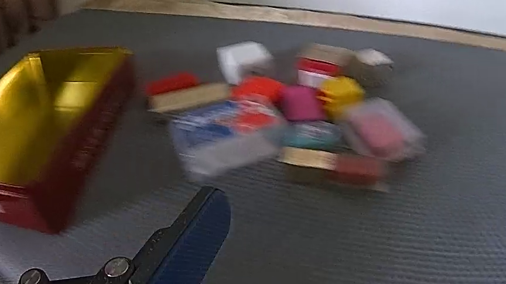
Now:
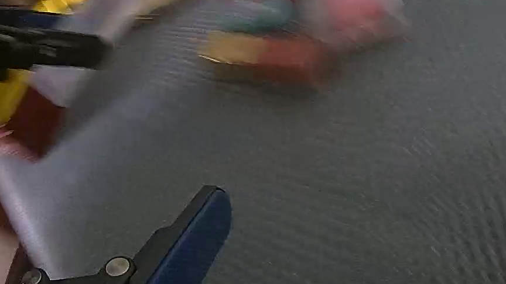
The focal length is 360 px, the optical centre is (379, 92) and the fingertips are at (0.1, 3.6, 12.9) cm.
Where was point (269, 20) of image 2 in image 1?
[330, 141]
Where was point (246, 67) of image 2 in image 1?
[324, 172]
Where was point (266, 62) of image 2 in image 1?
[342, 169]
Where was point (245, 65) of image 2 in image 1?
[324, 170]
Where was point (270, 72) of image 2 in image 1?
[343, 176]
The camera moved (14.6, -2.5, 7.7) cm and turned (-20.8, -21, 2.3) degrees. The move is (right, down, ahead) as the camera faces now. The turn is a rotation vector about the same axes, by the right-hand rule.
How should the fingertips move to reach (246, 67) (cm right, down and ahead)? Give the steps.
Match in image 1: (324, 172)
Lens distortion: small
Corrected for the turn = (324, 172) rotated by (20.8, 21, -2.3) degrees = (460, 38)
Shift in x = 460 - 246 = 214 px
Pixels from centre = 460 - 379 = 81 px
Depth = (focal length × move right - pixels from centre × move ahead) / shift = (360 × 14.6 - 81 × 7.7) / 214 = (5256 - 623.7) / 214 = 4632.3 / 214 = 21.6 cm
Right of the camera ≈ -8.4 cm
Down from the camera ≈ -1.6 cm
Offset = (right, down, depth) - fingertips = (-8.4, -1.6, 21.6) - (0.1, 3.6, 12.9) = (-8.5, -5.2, 8.7) cm
If I closed now, would that point be between the fingertips? no
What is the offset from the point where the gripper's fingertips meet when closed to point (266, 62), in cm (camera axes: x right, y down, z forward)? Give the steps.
Match in image 1: (342, 169)
Lens distortion: small
Corrected for the turn = (342, 169) rotated by (20.8, 21, -2.3) degrees = (478, 34)
Shift in x = 478 - 266 = 212 px
Pixels from centre = 478 - 379 = 99 px
Depth = (focal length × move right - pixels from centre × move ahead) / shift = (360 × 14.6 - 99 × 7.7) / 212 = (5256 - 762.3) / 212 = 4493.7 / 212 = 21.2 cm
Right of the camera ≈ -6.9 cm
Down from the camera ≈ -1.8 cm
Offset = (right, down, depth) - fingertips = (-6.9, -1.8, 21.2) - (0.1, 3.6, 12.9) = (-7.0, -5.4, 8.3) cm
If I closed now, would that point be between the fingertips? no
